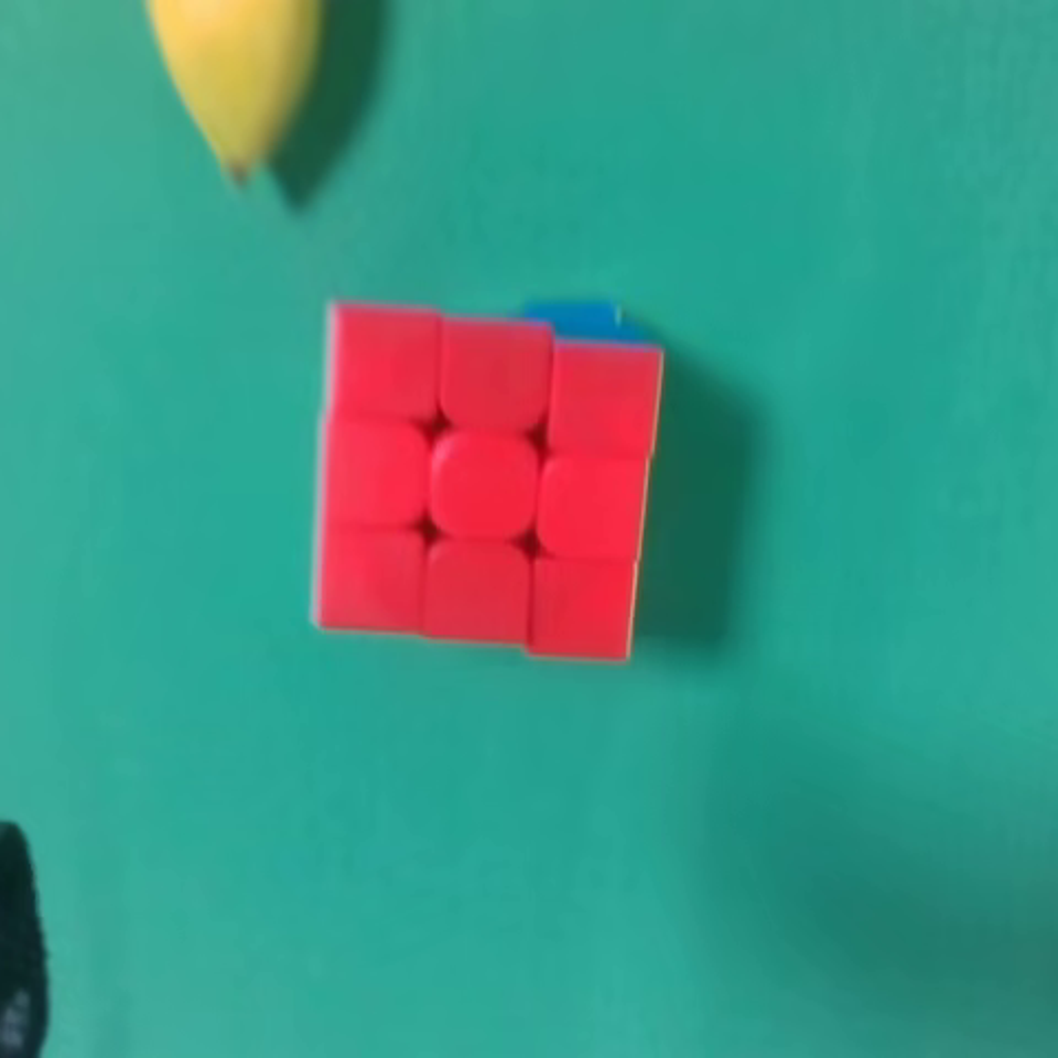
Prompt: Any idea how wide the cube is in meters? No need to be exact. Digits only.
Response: 0.06

